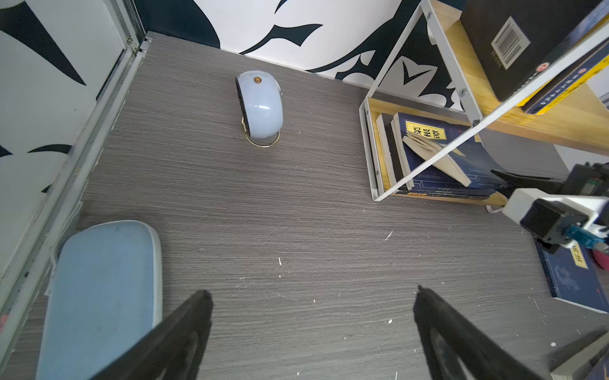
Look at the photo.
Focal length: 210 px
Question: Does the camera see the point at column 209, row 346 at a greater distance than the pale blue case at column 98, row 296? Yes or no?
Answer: Yes.

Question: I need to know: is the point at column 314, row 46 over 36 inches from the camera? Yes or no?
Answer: No.

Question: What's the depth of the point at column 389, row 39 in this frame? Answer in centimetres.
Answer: Around 45.7 centimetres.

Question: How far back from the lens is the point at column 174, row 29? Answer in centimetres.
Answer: Around 42.1 centimetres.

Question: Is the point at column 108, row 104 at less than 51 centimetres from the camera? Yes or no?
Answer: Yes.

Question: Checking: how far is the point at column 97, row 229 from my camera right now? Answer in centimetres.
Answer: Around 21.7 centimetres.

